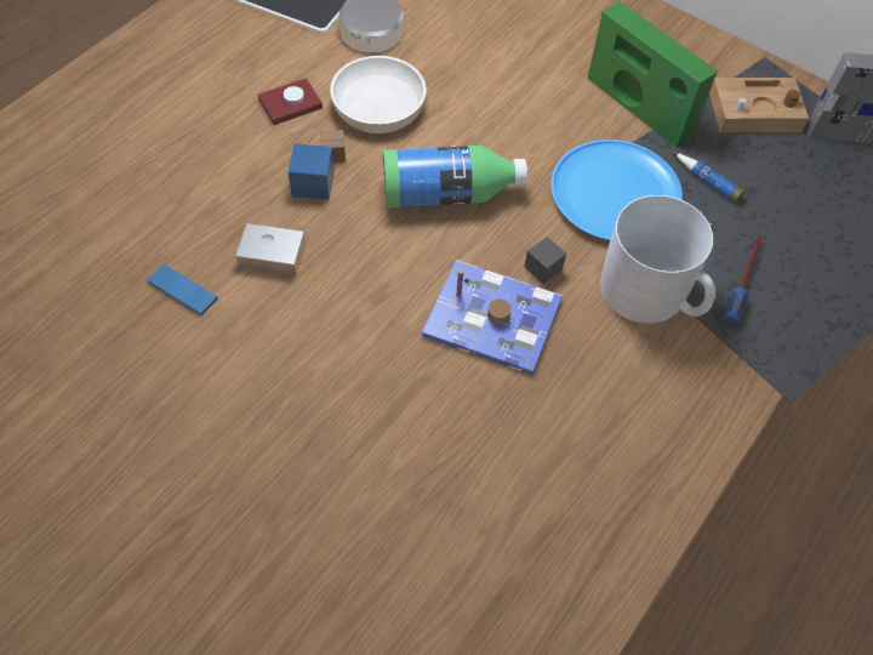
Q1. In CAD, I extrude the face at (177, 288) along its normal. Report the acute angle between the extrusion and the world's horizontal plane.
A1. 89°

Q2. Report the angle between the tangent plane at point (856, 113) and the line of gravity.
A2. 0°

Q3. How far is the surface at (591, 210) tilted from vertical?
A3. 90°

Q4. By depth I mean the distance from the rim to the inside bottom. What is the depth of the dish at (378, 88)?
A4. 2 centimetres

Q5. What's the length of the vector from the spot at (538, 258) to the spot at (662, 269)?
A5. 14 centimetres

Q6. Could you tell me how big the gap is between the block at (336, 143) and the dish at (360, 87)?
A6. 2 centimetres

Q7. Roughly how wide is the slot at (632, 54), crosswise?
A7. 3 centimetres

